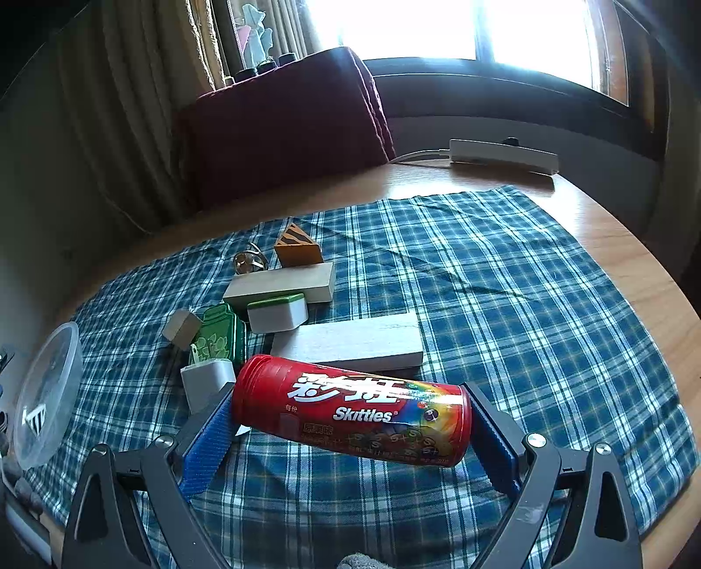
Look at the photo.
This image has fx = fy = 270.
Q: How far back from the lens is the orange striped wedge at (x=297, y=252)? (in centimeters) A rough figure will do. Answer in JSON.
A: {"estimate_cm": 22}
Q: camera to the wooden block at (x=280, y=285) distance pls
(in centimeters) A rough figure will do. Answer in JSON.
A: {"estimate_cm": 20}
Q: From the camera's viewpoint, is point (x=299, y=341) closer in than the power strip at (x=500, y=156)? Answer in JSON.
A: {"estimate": true}
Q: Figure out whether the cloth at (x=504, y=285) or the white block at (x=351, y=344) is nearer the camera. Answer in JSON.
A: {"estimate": "white block"}
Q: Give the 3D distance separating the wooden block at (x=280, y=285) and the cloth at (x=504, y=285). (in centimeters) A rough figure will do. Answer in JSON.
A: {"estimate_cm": 17}
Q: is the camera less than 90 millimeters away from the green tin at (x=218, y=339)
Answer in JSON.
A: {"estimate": false}
